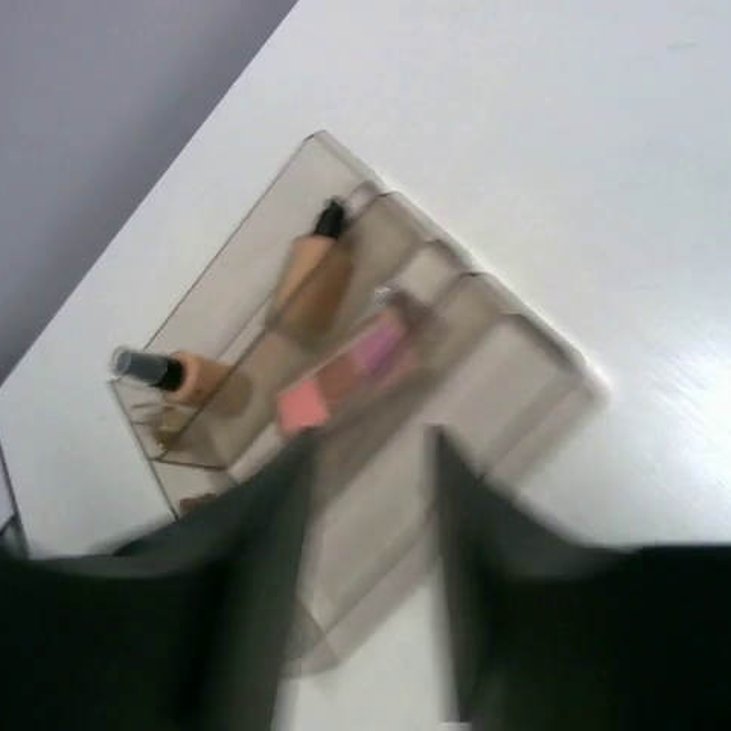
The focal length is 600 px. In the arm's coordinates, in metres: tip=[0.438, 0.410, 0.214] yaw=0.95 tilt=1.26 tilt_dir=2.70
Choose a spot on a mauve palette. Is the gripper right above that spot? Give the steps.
Mauve palette: at (378, 347)
Going straight down, the gripper lands at: (565, 512)
Gap right in the image ≈ -0.111 m
Gap up in the image ≈ 0.109 m
Image right, in the arm's axes = (cos(yaw), sin(yaw)) = (cos(0.95), sin(0.95)) = (0.582, 0.813)
Image up, in the arm's axes = (-sin(yaw), cos(yaw)) = (-0.813, 0.582)
Move = gap right × image right + gap up × image up = -0.111 × (0.582, 0.813) + 0.109 × (-0.813, 0.582) = (-0.153, -0.027) m
Goal = tip + move = (0.438, 0.410) + (-0.153, -0.027) = (0.285, 0.383) m
Length of the move = √((-0.153)² + (-0.027)²) = 0.155 m
Lined up (within 0.02 m)? 0.155 ≥ 0.02, so no
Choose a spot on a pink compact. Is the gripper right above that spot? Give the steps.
Pink compact: at (303, 405)
Going straight down, the gripper lands at: (565, 512)
Gap right in the image ≈ -0.169 m
Gap up in the image ≈ 0.077 m
Image right, in the arm's axes = (cos(yaw), sin(yaw)) = (cos(0.95), sin(0.95)) = (0.582, 0.813)
Image up, in the arm's axes = (-sin(yaw), cos(yaw)) = (-0.813, 0.582)
Move = gap right × image right + gap up × image up = -0.169 × (0.582, 0.813) + 0.077 × (-0.813, 0.582) = (-0.161, -0.093) m
Goal = tip + move = (0.438, 0.410) + (-0.161, -0.093) = (0.277, 0.317) m
Length of the move = √((-0.161)² + (-0.093)²) = 0.186 m
Lined up (within 0.02 m)? 0.186 ≥ 0.02, so no
